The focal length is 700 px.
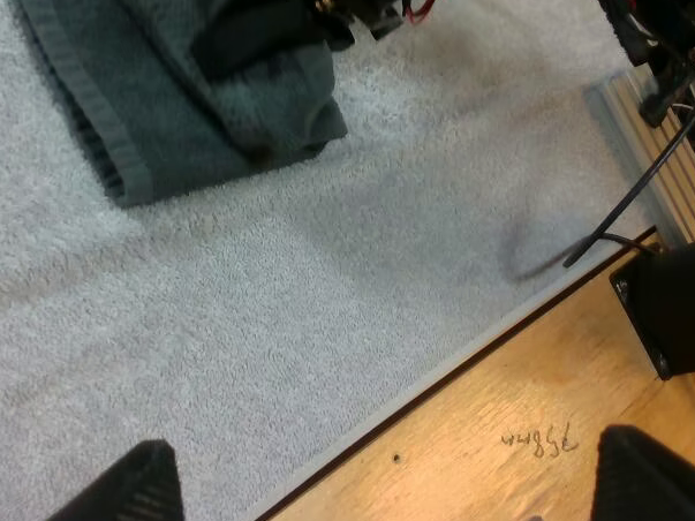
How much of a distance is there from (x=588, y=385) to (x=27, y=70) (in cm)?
40.1

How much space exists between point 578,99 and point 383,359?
1.012ft

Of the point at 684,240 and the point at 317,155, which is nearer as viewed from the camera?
the point at 317,155

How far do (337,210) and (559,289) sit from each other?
7.51 inches

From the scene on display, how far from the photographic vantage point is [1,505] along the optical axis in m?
0.289

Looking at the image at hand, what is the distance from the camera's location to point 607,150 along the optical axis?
0.588 meters

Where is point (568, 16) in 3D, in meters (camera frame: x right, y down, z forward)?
(0.189, -0.209, 0.607)

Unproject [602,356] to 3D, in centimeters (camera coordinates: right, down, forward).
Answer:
(18.6, 7.0, 51.3)

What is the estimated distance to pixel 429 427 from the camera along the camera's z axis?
1.353ft

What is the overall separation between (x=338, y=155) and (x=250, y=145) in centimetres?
6.9

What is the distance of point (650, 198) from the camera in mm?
612

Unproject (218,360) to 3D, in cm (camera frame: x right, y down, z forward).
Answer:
(-6.5, 5.0, 35.5)

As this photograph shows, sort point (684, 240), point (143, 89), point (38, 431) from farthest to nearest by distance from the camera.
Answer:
1. point (684, 240)
2. point (143, 89)
3. point (38, 431)

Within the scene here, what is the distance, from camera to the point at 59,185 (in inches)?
13.33

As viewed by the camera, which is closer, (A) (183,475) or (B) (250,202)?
(A) (183,475)

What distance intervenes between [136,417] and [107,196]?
0.109 m

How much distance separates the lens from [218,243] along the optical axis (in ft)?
1.226

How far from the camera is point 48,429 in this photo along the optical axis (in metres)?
0.306

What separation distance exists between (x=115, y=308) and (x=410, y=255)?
0.185m

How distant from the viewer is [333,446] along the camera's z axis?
1.232 ft

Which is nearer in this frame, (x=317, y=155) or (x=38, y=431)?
(x=38, y=431)

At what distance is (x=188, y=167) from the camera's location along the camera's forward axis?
14.53 inches

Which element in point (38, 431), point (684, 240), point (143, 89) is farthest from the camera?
point (684, 240)
